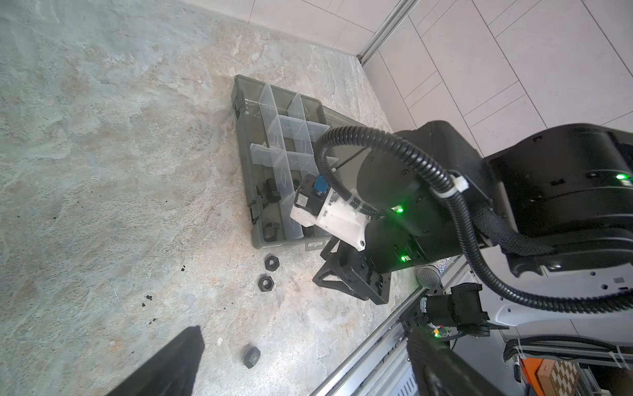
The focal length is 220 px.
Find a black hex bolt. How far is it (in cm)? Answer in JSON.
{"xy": [273, 195], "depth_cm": 39.2}
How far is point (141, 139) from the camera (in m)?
0.326
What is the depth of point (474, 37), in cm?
61.6
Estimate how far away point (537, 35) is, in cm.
53.2
